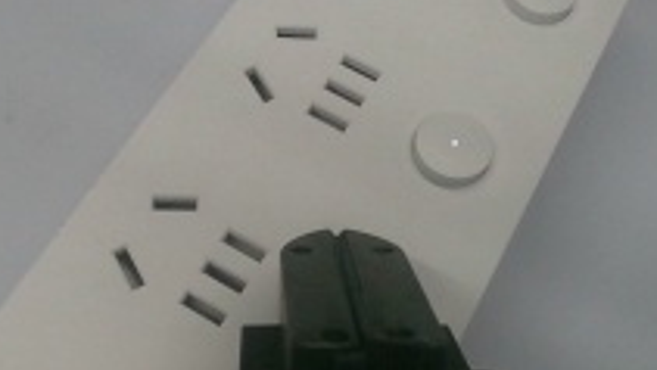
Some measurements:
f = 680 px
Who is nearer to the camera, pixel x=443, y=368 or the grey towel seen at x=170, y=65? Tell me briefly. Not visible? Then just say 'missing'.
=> missing
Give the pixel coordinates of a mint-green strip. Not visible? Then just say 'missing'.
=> missing
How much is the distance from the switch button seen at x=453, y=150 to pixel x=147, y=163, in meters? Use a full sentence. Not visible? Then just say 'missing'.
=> Measured in 3D, the distance from the switch button seen at x=453, y=150 to pixel x=147, y=163 is 0.054 m.
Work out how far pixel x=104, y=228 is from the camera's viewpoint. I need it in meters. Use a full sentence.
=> From the look of it, pixel x=104, y=228 is 0.109 m from the camera.
